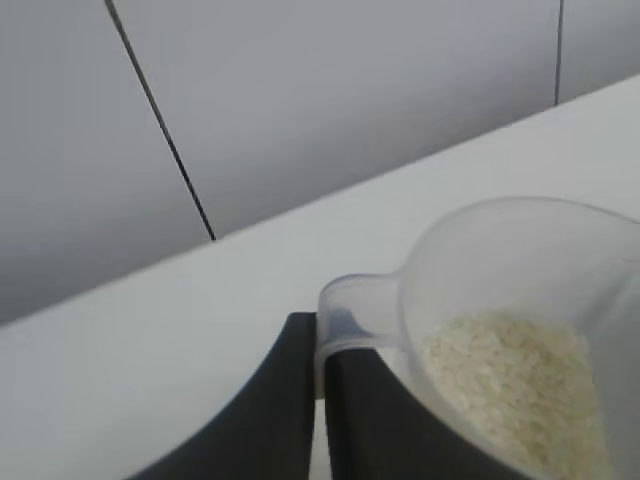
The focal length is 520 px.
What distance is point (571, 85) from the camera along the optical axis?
1.858 ft

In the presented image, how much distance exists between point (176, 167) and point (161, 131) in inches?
1.36

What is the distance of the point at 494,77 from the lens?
0.517 metres

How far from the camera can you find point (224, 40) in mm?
402

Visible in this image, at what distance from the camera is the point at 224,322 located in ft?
1.164

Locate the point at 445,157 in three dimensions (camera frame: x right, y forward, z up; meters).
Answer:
(0.103, 0.447, 0.060)

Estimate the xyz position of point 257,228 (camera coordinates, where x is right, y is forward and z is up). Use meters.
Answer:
(-0.058, 0.432, -0.001)

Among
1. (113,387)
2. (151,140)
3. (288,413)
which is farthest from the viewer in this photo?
(151,140)

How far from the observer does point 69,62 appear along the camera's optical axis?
1.216ft

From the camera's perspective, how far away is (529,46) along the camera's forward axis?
51.3 centimetres

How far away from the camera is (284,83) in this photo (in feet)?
1.438

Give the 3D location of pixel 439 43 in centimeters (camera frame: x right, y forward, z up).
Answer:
(10.3, 47.2, 16.7)

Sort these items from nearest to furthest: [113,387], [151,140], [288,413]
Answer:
[288,413] → [113,387] → [151,140]

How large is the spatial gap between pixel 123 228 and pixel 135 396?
17.5cm

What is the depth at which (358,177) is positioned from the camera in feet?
1.704

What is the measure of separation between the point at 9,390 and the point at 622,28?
647 mm

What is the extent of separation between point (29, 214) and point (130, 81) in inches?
5.37

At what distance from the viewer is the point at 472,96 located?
1.701ft

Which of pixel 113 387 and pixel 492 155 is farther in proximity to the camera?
pixel 492 155

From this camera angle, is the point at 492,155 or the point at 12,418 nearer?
the point at 12,418

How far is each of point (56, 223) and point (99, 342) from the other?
0.391ft

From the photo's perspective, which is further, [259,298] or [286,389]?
[259,298]

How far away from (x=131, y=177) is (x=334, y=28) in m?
0.209
